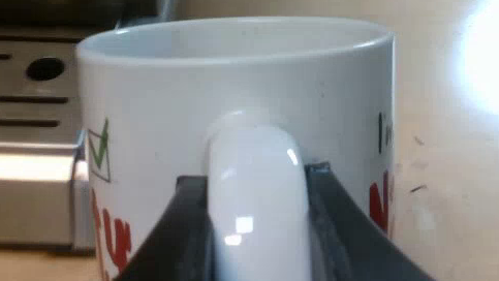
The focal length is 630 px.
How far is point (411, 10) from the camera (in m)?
0.493
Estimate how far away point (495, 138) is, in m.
0.388
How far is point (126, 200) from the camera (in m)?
0.150
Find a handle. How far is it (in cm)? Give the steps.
Location: (256, 183)
Opposite edges: (212, 221), (307, 217)
Size in pixels = sqrt((307 - 212)^2 + (221 - 217)^2) = 95 px
Real size: about 1.4 cm
Depth = focal length * real size / size in pixels = 630 * 1.4 / 95 = 9.3 cm
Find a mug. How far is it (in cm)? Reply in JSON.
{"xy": [234, 100], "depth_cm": 13.3}
